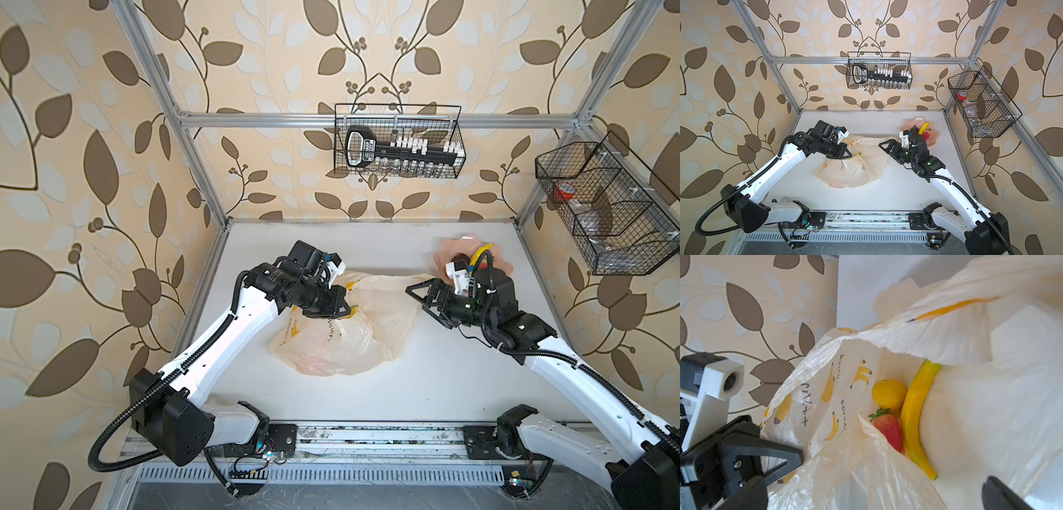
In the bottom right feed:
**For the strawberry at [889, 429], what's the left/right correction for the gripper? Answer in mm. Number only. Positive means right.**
+28

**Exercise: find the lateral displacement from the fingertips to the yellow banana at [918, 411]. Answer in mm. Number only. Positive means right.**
+78

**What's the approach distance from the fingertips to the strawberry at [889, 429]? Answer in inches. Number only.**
8.8

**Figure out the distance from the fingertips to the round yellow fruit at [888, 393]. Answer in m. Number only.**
0.305

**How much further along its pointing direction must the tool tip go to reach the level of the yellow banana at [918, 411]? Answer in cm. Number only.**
24.0

